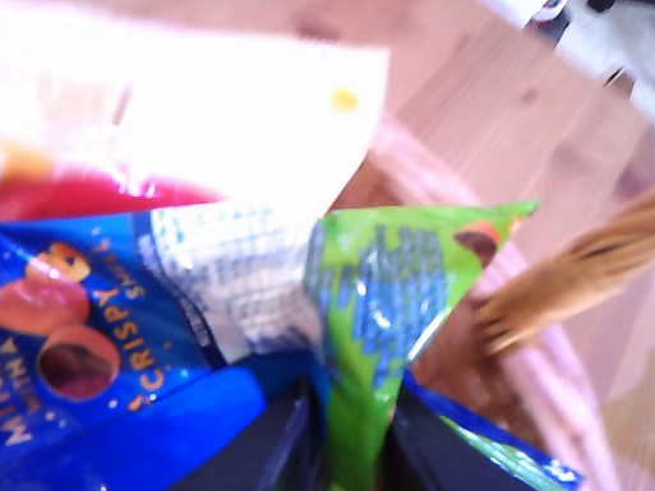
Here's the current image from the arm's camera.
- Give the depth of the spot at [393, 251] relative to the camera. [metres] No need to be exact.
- 0.10m
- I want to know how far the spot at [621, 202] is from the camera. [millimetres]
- 375mm
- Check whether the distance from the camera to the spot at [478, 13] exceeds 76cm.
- no
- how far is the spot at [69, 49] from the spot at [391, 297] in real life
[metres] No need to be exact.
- 0.27m
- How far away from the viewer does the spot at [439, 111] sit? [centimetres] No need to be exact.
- 37cm
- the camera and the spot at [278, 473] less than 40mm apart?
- no
